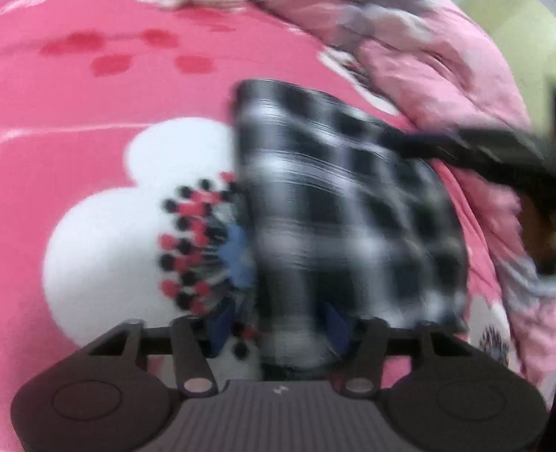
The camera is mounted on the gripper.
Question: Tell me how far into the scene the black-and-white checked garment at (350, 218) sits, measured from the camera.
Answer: 19.9 cm.

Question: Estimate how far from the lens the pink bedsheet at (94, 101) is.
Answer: 16.8 cm.

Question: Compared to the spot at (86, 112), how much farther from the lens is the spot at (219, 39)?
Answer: 13.9 cm.

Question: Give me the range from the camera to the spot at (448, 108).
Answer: 36.9 cm.

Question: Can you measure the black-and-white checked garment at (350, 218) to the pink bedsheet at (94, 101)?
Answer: 22.5 cm.

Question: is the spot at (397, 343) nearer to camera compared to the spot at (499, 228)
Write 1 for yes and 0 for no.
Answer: 1

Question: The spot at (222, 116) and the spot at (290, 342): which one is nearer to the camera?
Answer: The spot at (290, 342).

